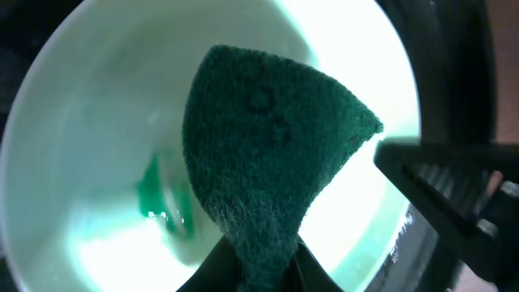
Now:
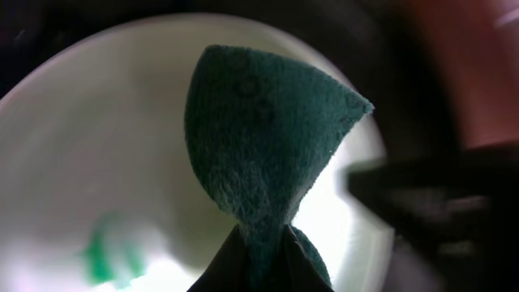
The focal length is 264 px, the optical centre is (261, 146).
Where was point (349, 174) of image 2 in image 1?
[382, 148]
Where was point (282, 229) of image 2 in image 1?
on the gripper
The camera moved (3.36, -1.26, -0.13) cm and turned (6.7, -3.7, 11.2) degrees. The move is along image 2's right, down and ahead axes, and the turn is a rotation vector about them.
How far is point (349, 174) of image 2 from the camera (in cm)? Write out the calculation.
Match in image 1: (382, 148)
Lens distortion: small
Corrected for the turn = (382, 148) rotated by (-6.7, 3.7, -11.2) degrees = (405, 153)
Disparity in x = 405 − 349 = 56 px
Pixels from centre = 405 − 261 = 144 px
Depth = (focal length × move right − pixels from centre × move ahead) / disparity = (264 × 3.36 − 144 × (-0.13)) / 56 = (887.04 − (-18.72)) / 56 = 905.76 / 56 = 16.2 cm
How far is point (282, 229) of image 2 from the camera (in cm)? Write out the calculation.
Match in image 1: it moves with the camera, so can't triangulate
Depth by eye ≈ 8.4 cm
